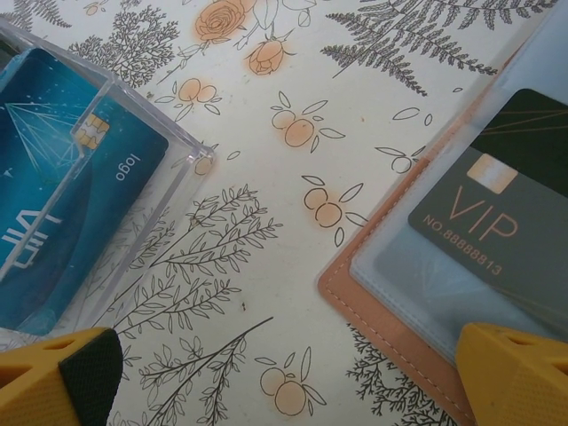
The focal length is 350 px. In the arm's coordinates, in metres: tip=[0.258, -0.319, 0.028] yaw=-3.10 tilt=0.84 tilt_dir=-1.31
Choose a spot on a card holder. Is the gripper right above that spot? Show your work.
Card holder: at (390, 333)
Spot straight below the gripper: (304, 344)
Offset right in the picture ≈ 0.028 m
Offset up in the picture ≈ 0.003 m
Picture right, in the arm's axes = (cos(yaw), sin(yaw)) = (cos(-3.10), sin(-3.10)) = (-0.999, -0.042)
Picture up, in the arm's axes = (-sin(yaw), cos(yaw)) = (0.042, -0.999)
Move = offset right · picture right + offset up · picture up = 0.028 · (-0.999, -0.042) + 0.003 · (0.042, -0.999) = (-0.028, -0.004) m
Target = tip + move = (0.258, -0.319) + (-0.028, -0.004) = (0.230, -0.323) m
Length of the move = √((-0.028)² + (-0.004)²) = 0.028 m
Lined up (within 0.02 m)? 0.028 ≥ 0.02, so no
